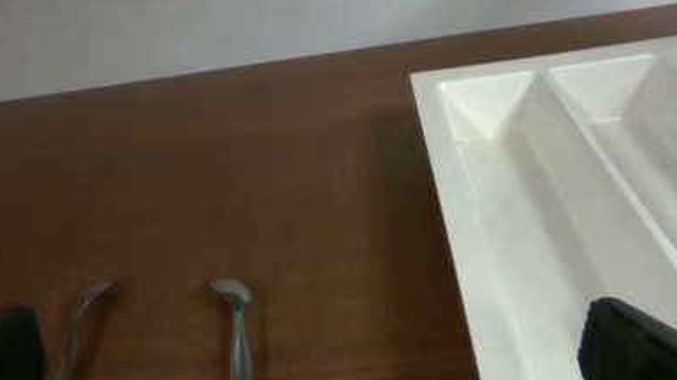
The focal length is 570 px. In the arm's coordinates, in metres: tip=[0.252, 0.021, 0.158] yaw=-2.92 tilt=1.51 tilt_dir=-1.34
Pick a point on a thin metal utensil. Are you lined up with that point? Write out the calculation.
Thin metal utensil: pixel (234, 292)
Where the gripper would land, going straight down: below the image
Gap right in the image ≈ -0.076 m
Gap up in the image ≈ 0.174 m
Image right, in the arm's axes = (cos(yaw), sin(yaw)) = (cos(-2.92), sin(-2.92)) = (-0.976, -0.220)
Image up, in the arm's axes = (-sin(yaw), cos(yaw)) = (0.220, -0.976)
Move = gap right × image right + gap up × image up = -0.076 × (-0.976, -0.220) + 0.174 × (0.220, -0.976) = (0.112, -0.153) m
Target = tip + move = (0.252, 0.021) + (0.112, -0.153) = (0.364, -0.132) m
Length of the move = √(0.112² + (-0.153)²) = 0.190 m
Lined up (within 0.02 m)? 0.190 ≥ 0.02, so no
